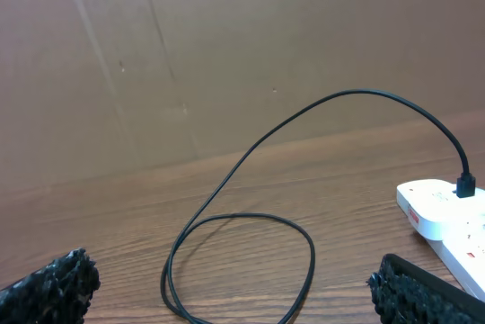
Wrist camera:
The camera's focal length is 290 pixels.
What lateral correction lines the TCP up with the connector located at column 467, row 180 in m?
Answer: 0.21 m to the right
Relative to the TCP, is the narrow white power strip off to the right?
Answer: yes
Still short of the narrow white power strip after the jaws advance 0.1 m straight ahead?
Answer: yes
